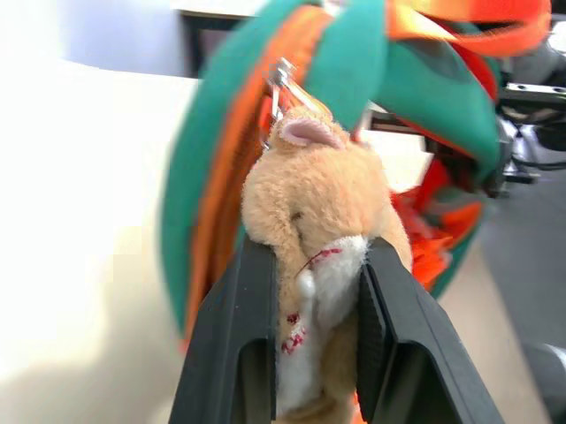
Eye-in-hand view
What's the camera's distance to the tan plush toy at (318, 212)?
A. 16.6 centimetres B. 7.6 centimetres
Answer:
B
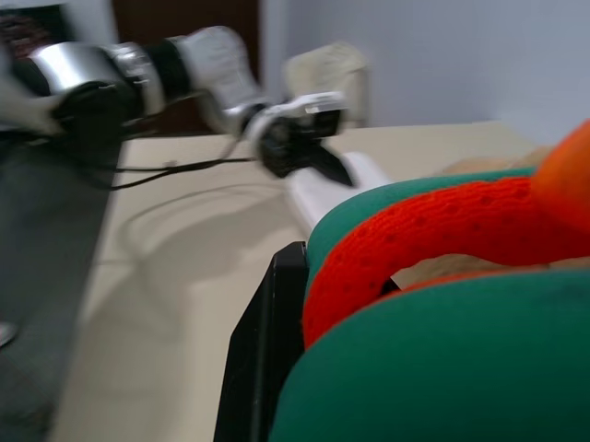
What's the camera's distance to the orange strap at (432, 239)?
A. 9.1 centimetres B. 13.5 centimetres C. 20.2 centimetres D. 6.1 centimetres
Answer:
D
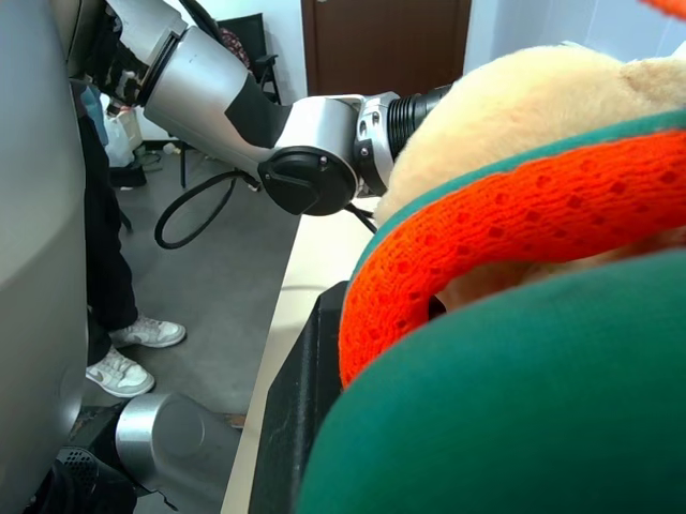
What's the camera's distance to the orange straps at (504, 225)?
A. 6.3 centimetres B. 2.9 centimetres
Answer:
A
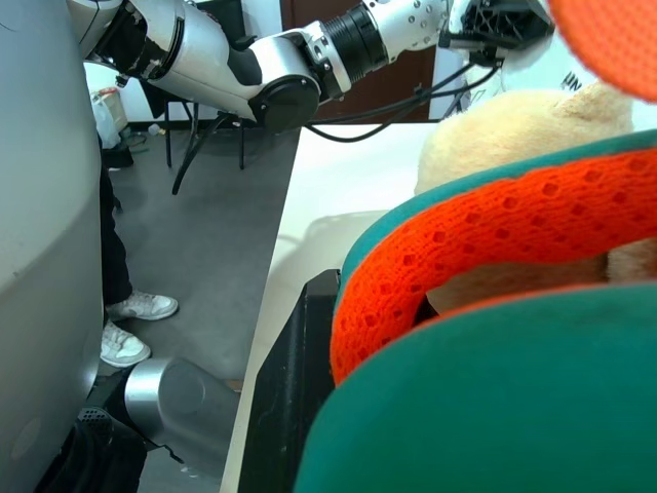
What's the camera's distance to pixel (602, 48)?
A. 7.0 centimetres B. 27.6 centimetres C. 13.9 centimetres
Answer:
A
